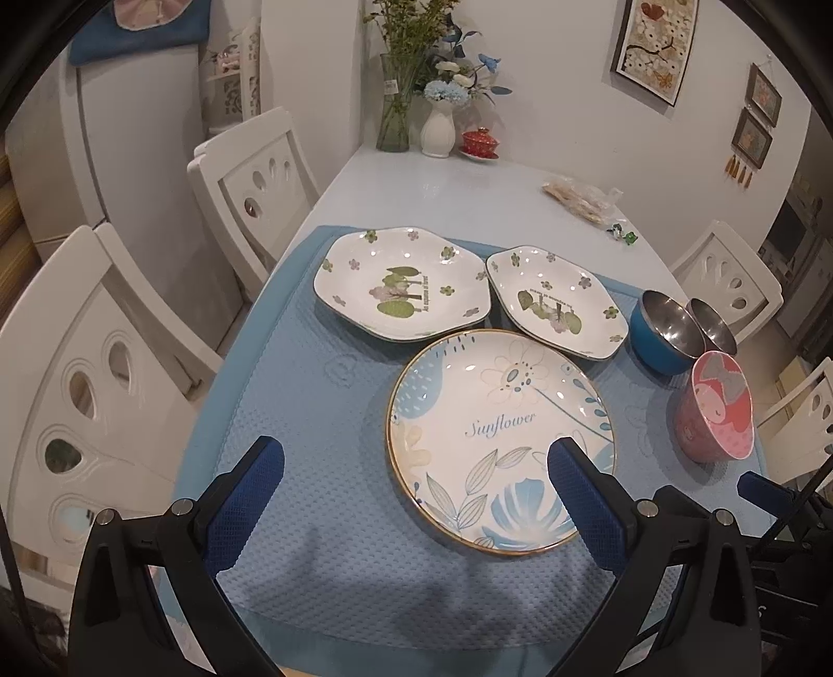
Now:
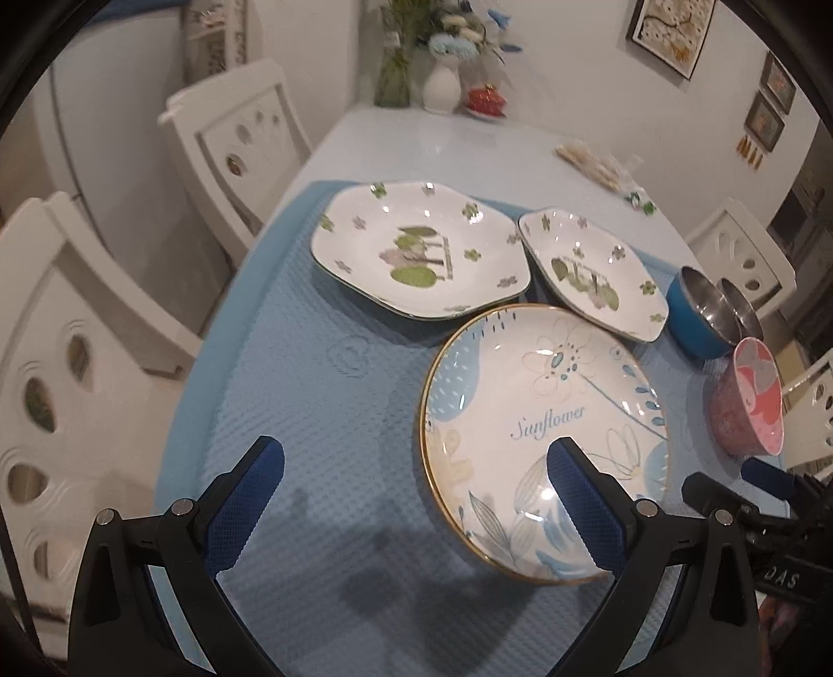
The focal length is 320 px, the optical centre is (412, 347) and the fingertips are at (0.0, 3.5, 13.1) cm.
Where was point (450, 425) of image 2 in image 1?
[414, 422]
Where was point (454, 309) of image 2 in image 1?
[423, 333]
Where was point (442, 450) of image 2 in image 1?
[404, 440]
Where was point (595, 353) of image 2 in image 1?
[548, 369]
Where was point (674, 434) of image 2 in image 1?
[630, 441]
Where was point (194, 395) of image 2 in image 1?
[213, 403]
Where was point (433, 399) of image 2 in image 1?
[400, 401]
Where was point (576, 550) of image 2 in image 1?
[520, 530]
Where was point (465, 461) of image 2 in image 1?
[425, 450]
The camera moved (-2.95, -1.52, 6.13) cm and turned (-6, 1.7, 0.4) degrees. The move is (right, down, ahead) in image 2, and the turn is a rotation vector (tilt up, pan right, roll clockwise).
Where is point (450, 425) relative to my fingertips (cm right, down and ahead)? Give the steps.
In image 1: (414, 422)
Lens distortion: small
Corrected for the turn = (414, 422) rotated by (6, -1.7, -0.4) degrees = (405, 387)
Shift in x = 405 - 450 = -45 px
Pixels from centre = 405 - 412 = -7 px
Depth = (focal length * move right - pixels from centre * move ahead) / shift = (320 * (-2.95) - (-7) * 6.13) / (-45) = (-944 - (-42.91)) / (-45) = -901.09 / (-45) = 20.0 cm
Right of the camera = (x - centre x) * depth / focal length = (450 - 412) * 20.0 / 320 = 2.4 cm
Down from the camera = (y - centre y) * depth / focal length = (425 - 347) * 20.0 / 320 = 4.9 cm
From the fingertips = (right, down, depth) - fingertips = (2.4, 4.9, 20.0) - (0.0, 3.5, 13.1) = (2.4, 1.4, 6.9) cm
Between the fingers? no
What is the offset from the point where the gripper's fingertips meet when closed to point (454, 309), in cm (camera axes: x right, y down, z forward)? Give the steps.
In image 1: (423, 333)
Lens distortion: small
Corrected for the turn = (423, 333) rotated by (6, -1.7, -0.4) degrees = (413, 299)
Shift in x = 413 - 454 = -41 px
Pixels from centre = 413 - 412 = 1 px
Depth = (focal length * move right - pixels from centre * move ahead) / shift = (320 * (-2.95) - 1 * 6.13) / (-41) = (-944 - 6.13) / (-41) = -950.13 / (-41) = 23.2 cm
Right of the camera = (x - centre x) * depth / focal length = (454 - 412) * 23.2 / 320 = 3.0 cm
Down from the camera = (y - centre y) * depth / focal length = (309 - 347) * 23.2 / 320 = -2.8 cm
From the fingertips = (right, down, depth) - fingertips = (3.0, -2.8, 23.2) - (0.0, 3.5, 13.1) = (3.0, -6.3, 10.1) cm
Between the fingers? no
